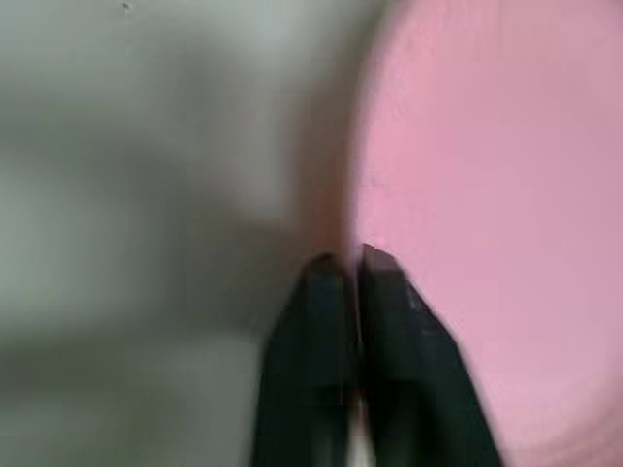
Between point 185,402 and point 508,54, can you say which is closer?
point 185,402

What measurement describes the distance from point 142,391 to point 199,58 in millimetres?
84

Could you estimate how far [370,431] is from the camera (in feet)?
0.227

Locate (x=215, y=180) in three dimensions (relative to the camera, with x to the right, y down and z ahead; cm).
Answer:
(-2.3, -1.4, 10.0)

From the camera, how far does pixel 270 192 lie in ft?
0.343

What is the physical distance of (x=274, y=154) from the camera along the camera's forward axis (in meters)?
0.107

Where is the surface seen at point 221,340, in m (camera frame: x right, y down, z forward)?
(-0.020, 0.025, 0.091)

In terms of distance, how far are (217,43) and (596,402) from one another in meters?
0.185

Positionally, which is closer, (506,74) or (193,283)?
(193,283)

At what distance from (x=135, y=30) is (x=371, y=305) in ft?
0.294

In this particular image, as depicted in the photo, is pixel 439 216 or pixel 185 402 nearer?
pixel 185 402

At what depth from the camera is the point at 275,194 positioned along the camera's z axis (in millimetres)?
105

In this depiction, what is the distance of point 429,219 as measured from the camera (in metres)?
0.112

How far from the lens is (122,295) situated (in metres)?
0.086

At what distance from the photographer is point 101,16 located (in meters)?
0.095

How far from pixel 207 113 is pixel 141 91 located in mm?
17

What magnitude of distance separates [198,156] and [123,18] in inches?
1.56

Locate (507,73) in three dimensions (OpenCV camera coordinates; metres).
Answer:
(0.068, -0.054, 0.129)

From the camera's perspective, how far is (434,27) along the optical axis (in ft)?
0.365

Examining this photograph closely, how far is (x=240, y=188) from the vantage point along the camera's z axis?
0.335 ft

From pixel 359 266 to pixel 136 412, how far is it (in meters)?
0.057
